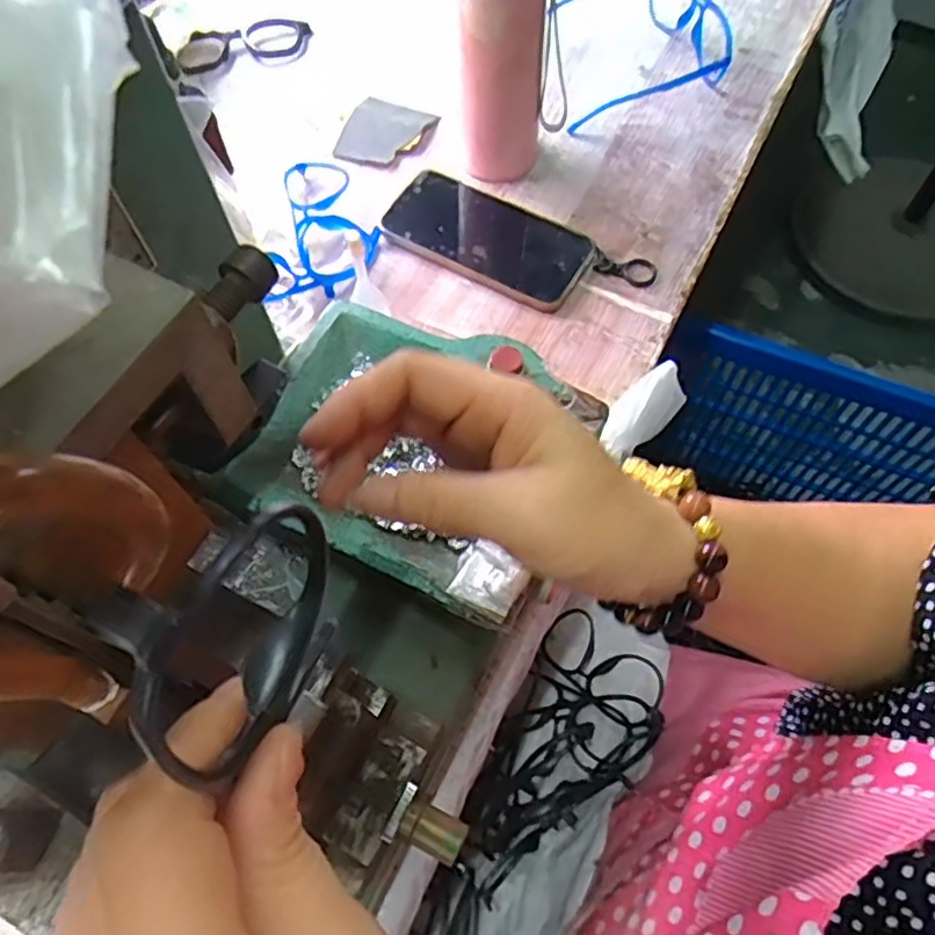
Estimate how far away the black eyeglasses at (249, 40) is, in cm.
66.8
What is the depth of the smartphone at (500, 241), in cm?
55.7
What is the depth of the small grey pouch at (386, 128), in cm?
61.5
